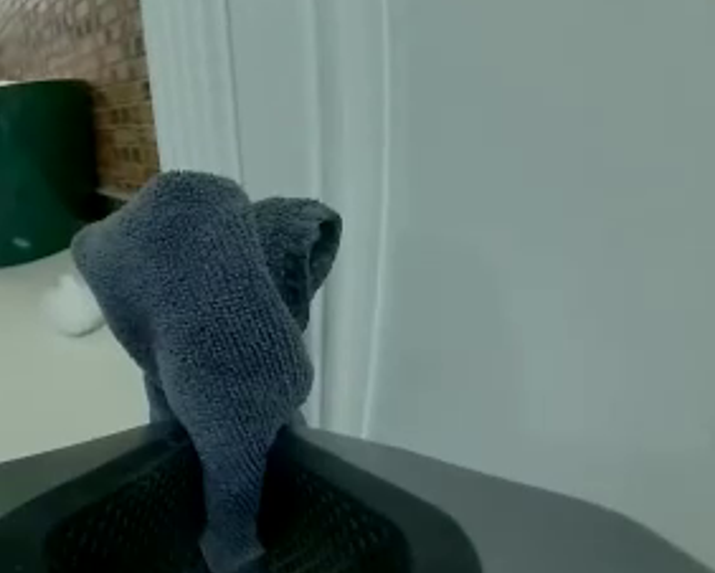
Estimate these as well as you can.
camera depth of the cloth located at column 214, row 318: 0.074 meters
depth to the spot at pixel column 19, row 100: 0.683 meters
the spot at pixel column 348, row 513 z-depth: 0.074 meters
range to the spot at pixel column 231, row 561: 0.096 meters
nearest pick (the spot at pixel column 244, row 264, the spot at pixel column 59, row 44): The spot at pixel column 244, row 264
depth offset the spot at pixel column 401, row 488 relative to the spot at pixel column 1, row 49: -1.225 meters
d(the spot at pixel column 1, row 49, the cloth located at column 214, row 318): 2.697 meters
